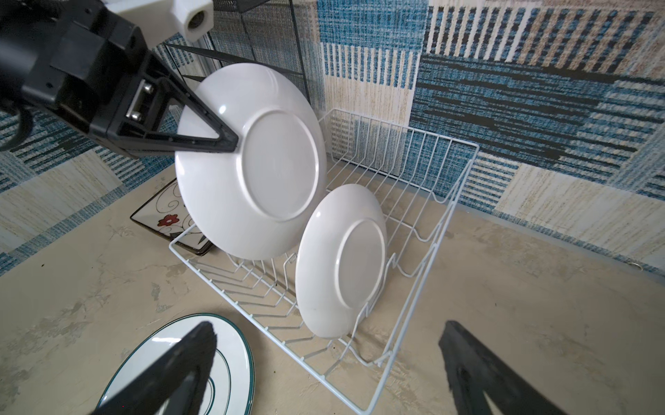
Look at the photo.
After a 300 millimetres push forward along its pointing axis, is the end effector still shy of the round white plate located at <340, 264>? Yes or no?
no
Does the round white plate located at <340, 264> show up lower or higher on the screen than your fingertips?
higher
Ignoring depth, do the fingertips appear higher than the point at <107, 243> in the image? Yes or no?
no
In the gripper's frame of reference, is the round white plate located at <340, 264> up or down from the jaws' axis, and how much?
down 93 millimetres
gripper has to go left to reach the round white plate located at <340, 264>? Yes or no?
no
